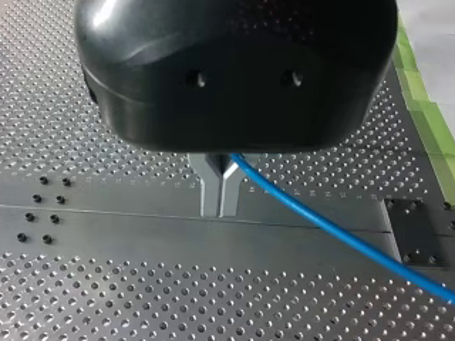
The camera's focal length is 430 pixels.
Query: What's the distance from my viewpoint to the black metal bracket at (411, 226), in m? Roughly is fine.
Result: Somewhere near 0.54 meters.
